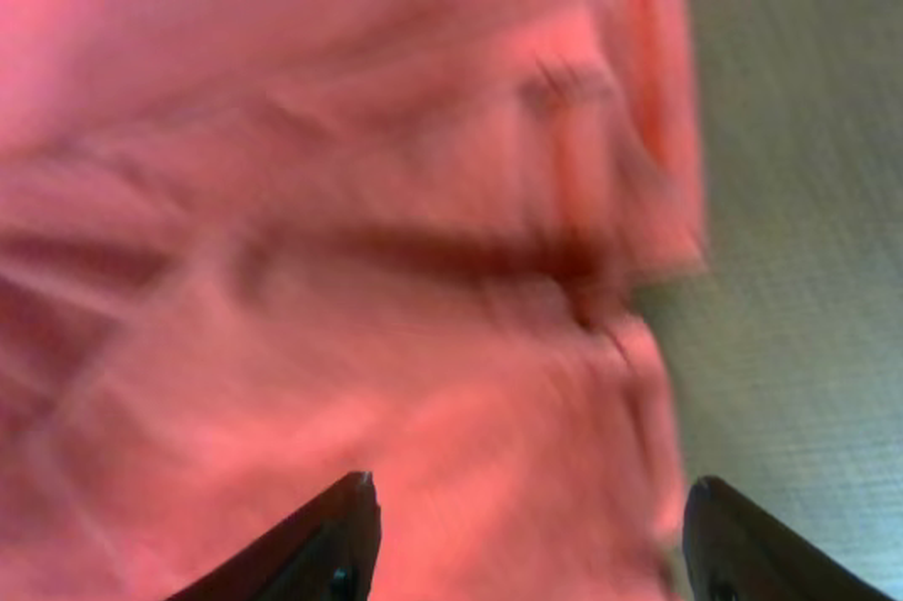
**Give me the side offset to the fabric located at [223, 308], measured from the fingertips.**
left 0.103 meters

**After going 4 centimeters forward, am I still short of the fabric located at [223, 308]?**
yep

